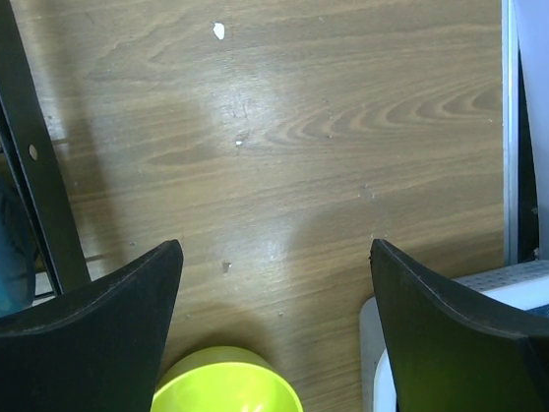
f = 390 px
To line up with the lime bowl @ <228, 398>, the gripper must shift left.
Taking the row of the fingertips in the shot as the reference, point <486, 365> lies below it.
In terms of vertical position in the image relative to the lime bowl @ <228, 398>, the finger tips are further up.
